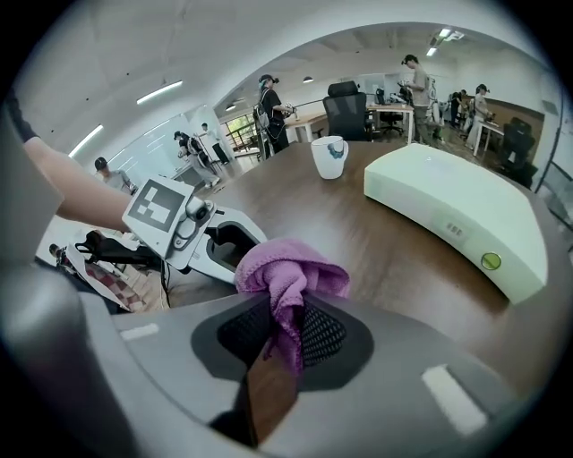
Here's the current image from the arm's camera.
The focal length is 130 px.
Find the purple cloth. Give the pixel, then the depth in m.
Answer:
(288,269), 0.100 m
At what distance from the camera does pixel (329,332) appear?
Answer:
Around 0.061 m.
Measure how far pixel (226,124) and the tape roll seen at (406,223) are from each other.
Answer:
I don't see a tape roll.
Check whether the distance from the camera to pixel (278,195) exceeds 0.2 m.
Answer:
yes
